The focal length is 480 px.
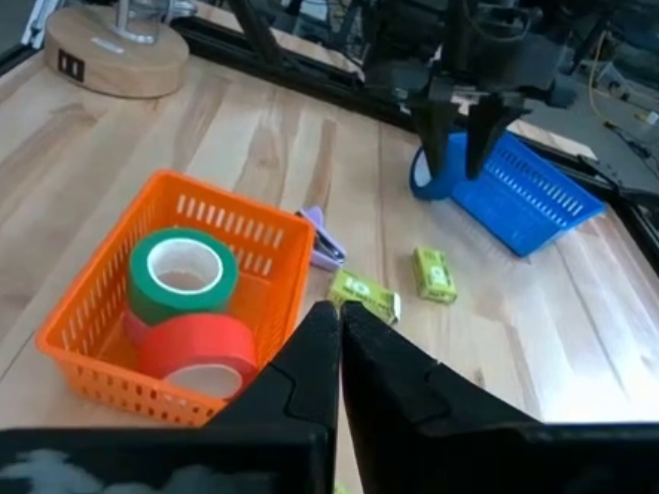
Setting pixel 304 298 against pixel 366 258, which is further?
pixel 366 258

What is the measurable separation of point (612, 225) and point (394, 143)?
30.4 cm

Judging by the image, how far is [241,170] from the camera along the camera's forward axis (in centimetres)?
44.2

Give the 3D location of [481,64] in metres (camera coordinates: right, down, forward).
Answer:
(0.118, -0.142, 0.382)

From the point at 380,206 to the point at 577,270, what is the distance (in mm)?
227

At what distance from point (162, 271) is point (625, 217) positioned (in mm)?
621

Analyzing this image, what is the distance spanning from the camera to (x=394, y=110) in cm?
61.6

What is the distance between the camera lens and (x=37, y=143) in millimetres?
371

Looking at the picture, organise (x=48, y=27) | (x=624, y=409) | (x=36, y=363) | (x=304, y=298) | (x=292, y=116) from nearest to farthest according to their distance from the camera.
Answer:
(x=36, y=363)
(x=304, y=298)
(x=624, y=409)
(x=48, y=27)
(x=292, y=116)

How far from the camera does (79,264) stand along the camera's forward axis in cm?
30.6

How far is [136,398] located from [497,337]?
0.287 metres

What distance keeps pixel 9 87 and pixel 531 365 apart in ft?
1.643

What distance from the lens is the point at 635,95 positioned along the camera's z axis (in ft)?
14.528

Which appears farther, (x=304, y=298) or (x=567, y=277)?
(x=567, y=277)

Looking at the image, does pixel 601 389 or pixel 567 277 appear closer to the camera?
pixel 601 389

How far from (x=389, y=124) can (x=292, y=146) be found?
0.173 metres

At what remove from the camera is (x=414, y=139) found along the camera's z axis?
618 mm

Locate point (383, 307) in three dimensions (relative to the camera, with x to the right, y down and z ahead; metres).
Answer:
(0.038, 0.044, 0.356)

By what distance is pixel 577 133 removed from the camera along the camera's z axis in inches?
135.40

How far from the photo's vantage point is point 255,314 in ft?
1.077

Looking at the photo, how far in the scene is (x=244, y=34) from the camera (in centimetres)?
60.9

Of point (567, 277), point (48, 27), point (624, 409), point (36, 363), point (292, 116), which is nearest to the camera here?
point (36, 363)

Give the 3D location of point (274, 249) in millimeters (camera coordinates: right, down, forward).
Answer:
(-39, 1, 338)
